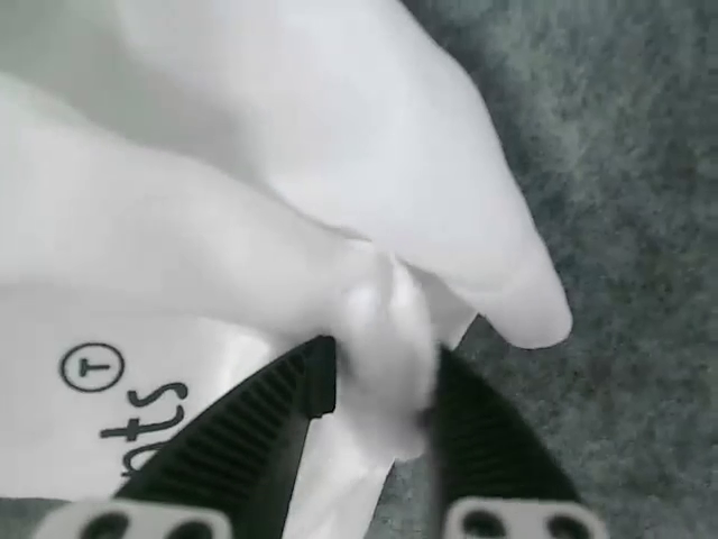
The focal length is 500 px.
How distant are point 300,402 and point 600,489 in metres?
0.103

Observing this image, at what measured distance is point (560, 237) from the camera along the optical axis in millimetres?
121

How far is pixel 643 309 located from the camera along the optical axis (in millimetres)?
129

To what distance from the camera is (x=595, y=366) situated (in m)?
0.136

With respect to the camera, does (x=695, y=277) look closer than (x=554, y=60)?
No

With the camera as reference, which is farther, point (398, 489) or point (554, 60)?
point (398, 489)

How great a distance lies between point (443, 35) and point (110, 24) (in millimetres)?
67

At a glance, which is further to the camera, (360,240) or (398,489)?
(398,489)

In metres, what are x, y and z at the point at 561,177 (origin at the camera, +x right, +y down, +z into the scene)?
(0.043, -0.021, 0.115)

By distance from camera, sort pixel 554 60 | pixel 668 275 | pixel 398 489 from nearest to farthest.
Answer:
pixel 554 60 → pixel 668 275 → pixel 398 489

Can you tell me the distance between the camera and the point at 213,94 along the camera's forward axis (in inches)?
4.00

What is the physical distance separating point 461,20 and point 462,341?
73mm

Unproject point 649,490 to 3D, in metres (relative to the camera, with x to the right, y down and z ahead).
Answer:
(0.085, 0.067, 0.154)

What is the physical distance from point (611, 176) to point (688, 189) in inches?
0.73

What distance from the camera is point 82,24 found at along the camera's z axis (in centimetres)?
10.2

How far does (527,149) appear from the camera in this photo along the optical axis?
0.369ft

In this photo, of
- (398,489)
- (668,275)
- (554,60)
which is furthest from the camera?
(398,489)

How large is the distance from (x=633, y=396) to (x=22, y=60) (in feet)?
0.553

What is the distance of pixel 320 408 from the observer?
117 mm

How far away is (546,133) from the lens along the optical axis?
0.364ft

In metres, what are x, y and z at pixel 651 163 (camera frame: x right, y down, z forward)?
(0.063, -0.024, 0.114)

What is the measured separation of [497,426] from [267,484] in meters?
0.044

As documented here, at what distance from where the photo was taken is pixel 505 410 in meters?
0.103
